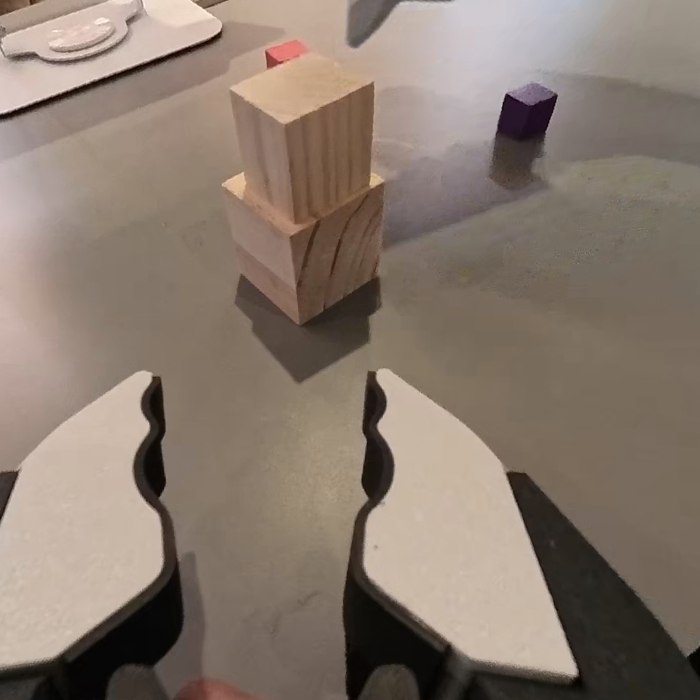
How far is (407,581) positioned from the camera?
7.0 cm

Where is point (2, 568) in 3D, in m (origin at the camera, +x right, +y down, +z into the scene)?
(-0.051, 0.032, 0.061)

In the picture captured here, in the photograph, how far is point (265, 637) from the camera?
0.481 feet

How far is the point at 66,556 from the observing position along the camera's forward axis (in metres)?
0.065

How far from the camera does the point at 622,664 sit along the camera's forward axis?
63mm

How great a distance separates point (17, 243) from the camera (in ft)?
0.916

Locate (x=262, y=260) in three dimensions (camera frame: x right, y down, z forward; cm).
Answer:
(-4.3, -3.9, 23.0)

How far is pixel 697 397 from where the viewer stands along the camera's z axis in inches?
8.30

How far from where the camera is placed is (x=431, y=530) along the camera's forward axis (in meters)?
0.079

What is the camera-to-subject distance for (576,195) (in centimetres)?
29.5

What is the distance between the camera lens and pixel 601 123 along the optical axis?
13.34 inches
